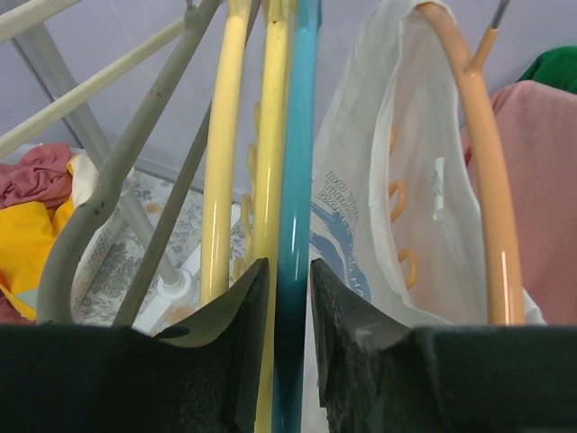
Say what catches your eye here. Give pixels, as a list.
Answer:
- yellow hanger [269,136]
- orange hanger [478,162]
- light-blue hanger [297,136]

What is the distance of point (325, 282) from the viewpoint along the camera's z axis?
0.115 meters

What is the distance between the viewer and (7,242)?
0.477 metres

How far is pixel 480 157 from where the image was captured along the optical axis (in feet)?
0.444

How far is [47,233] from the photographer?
51.3 cm

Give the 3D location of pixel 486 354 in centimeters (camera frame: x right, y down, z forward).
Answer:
(1.8, 1.3, 3.3)

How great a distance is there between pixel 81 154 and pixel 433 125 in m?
0.588

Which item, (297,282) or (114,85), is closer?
(297,282)

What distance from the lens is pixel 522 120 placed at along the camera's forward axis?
0.991ft

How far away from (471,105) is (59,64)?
0.975 ft

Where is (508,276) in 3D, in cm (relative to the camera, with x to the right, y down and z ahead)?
(7.5, 1.9, 12.0)

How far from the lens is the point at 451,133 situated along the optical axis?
0.548ft

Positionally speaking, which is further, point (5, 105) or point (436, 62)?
point (5, 105)

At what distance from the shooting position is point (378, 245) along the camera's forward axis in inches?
8.02

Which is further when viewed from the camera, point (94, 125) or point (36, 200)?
point (36, 200)

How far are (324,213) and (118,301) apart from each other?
394 mm

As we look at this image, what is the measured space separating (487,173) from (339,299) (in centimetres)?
7.9

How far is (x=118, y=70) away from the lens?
0.279 meters
